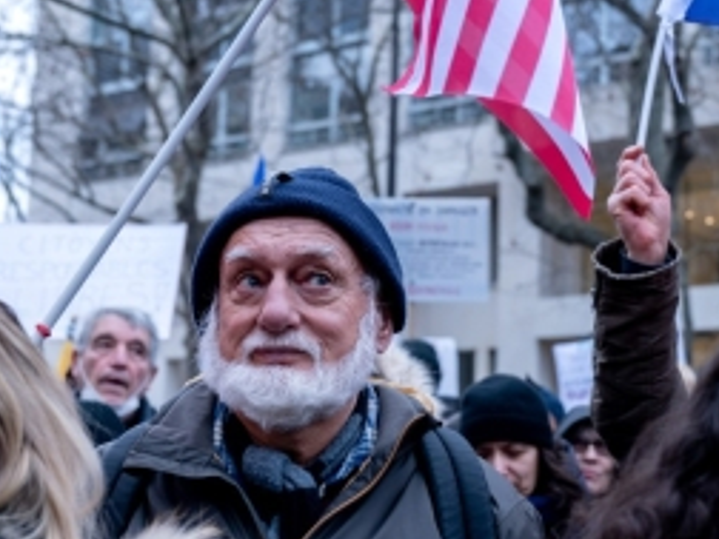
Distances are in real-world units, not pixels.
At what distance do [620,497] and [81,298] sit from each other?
7130mm

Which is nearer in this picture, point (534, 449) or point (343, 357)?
point (343, 357)

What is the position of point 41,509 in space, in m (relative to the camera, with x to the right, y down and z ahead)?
(-0.47, 0.35, 2.18)

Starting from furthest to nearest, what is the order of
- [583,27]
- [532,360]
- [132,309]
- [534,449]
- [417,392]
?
1. [532,360]
2. [583,27]
3. [132,309]
4. [534,449]
5. [417,392]

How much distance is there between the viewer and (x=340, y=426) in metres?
3.17

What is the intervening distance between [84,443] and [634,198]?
1438 millimetres

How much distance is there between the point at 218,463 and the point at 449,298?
7.22 m

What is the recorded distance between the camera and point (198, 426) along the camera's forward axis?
3.11 meters

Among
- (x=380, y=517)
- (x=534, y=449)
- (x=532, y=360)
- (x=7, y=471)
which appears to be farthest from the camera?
(x=532, y=360)

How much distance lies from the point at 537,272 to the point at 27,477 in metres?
22.6

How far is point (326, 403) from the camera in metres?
3.08

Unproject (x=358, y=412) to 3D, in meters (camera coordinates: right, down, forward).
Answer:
(0.00, 0.31, 3.22)

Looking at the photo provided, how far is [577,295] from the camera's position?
2401 centimetres

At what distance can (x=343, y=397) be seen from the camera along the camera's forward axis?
312 centimetres

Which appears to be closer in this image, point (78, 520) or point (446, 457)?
point (78, 520)

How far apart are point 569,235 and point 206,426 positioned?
974cm

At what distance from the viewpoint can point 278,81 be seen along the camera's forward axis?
21971 millimetres

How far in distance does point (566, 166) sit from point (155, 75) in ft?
58.0

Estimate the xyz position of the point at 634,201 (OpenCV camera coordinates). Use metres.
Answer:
(0.61, -0.15, 3.24)

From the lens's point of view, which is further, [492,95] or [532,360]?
[532,360]

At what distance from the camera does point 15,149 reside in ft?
62.9

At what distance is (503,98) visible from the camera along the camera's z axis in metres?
4.45

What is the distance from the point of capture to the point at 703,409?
89.6 inches
